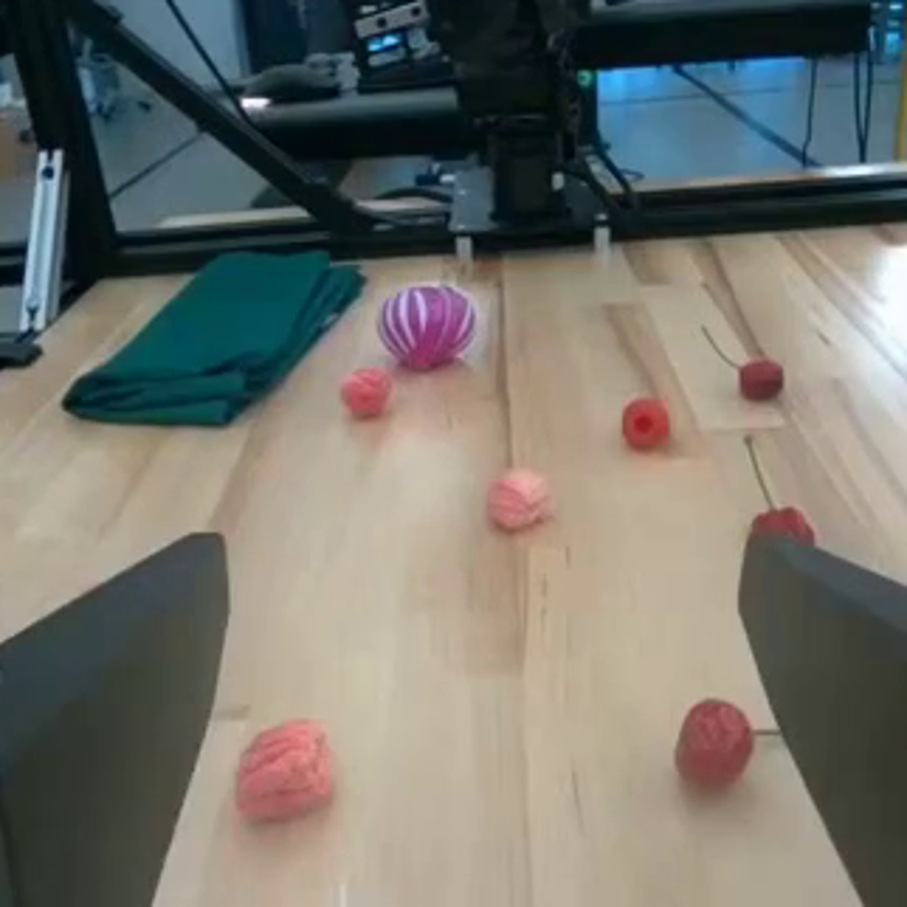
If you number the objects in this photo along a horizontal line so that the red berry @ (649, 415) gets a larger number than the purple-striped ball, do you start counting from the right or left?
Left

If we want the red berry and the purple-striped ball less likely to touch, which way should the purple-striped ball be nudged sideways in the picture, right or left?
Left

